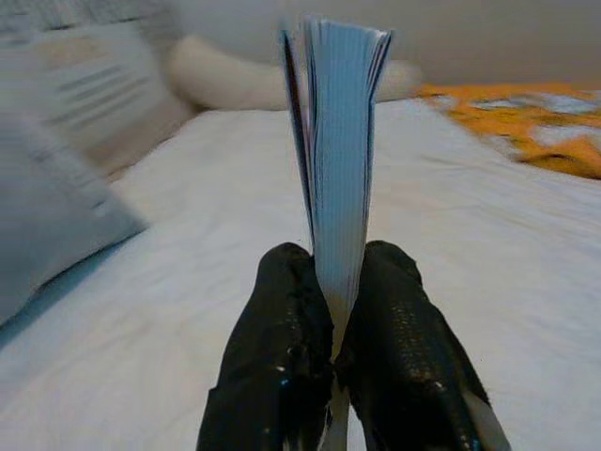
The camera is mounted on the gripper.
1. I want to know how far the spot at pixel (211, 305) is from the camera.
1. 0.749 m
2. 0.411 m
2.
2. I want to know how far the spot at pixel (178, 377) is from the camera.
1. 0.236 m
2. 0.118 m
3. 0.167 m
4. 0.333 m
4.
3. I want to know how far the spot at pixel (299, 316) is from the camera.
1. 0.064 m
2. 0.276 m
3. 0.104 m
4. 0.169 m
1.
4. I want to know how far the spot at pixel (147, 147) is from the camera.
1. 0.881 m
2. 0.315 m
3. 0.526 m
1.
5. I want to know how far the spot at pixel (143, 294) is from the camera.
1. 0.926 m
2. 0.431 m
2.
